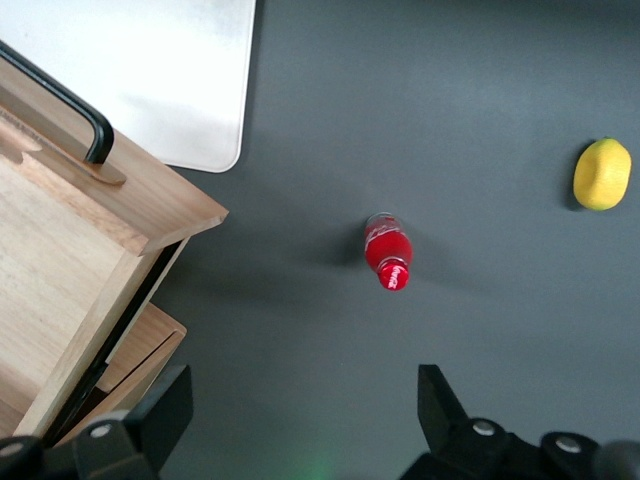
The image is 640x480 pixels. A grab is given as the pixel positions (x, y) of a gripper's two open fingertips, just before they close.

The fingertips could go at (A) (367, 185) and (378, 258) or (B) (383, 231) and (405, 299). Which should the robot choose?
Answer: B

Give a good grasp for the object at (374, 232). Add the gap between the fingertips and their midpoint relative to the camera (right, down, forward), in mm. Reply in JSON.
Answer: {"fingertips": [[363, 271], [417, 252]], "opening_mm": 56, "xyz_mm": [64, 22, 379]}

